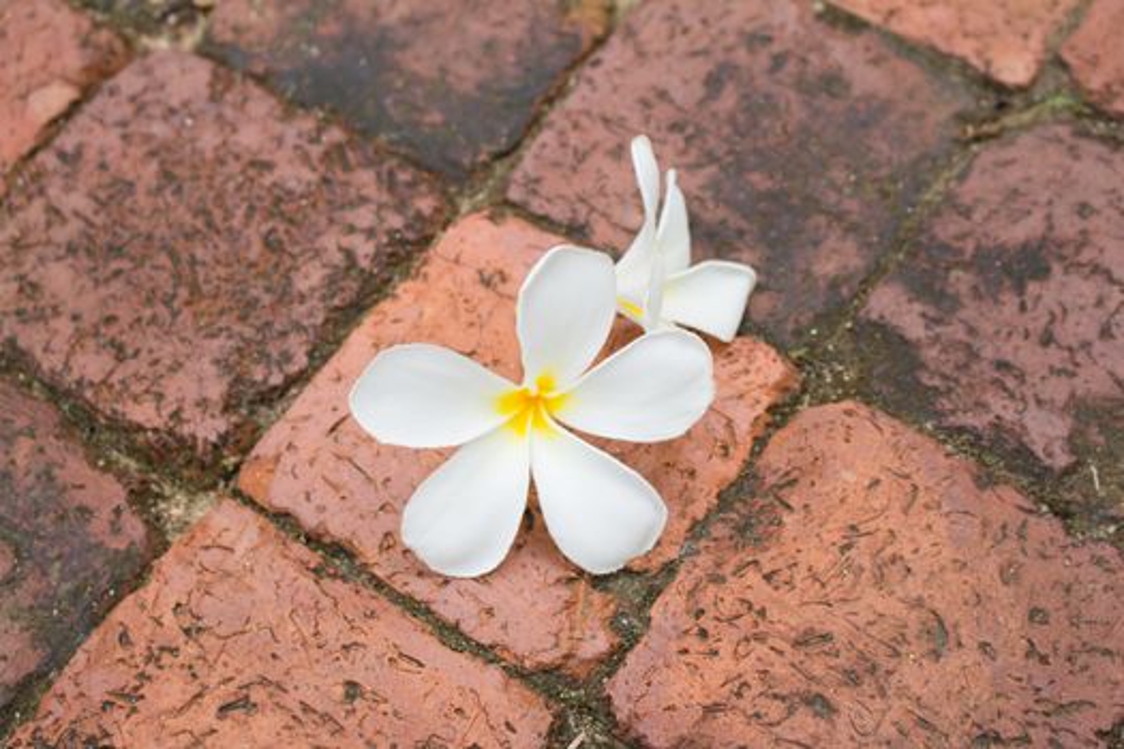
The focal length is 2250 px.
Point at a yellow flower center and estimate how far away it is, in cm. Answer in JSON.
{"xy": [532, 405], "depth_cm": 45.5}
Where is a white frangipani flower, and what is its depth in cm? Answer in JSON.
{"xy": [534, 426], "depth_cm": 45.5}
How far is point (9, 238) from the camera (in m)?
0.52
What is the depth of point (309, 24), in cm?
55.2
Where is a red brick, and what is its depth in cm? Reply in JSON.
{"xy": [386, 478], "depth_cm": 47.9}
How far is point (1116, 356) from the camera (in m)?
0.49
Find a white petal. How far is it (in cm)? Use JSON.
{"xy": [427, 396], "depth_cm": 44.2}
